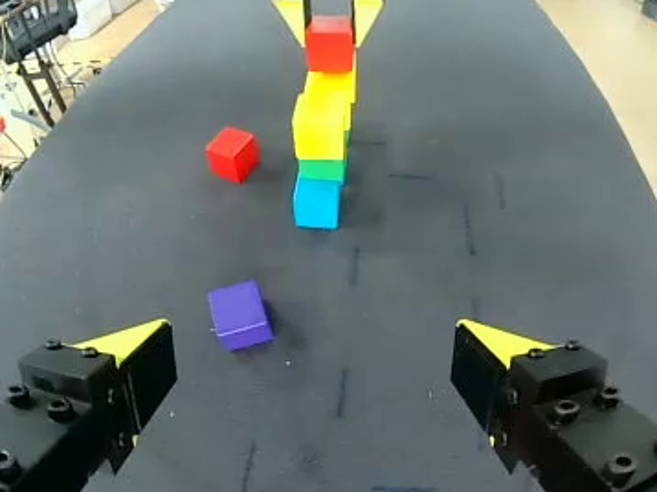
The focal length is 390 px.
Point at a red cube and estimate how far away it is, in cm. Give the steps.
Position in the image: (329, 43)
Opposite edges: (305, 45), (353, 45)
Span in pixels = 353 - 305 = 48 px
Physical span ≈ 3.2 cm
Distance = focal length * physical span / span in pixels = 390 * 3.2 / 48 = 26.0 cm
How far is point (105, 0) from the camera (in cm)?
253.7
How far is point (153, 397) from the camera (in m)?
0.084
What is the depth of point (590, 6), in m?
2.603
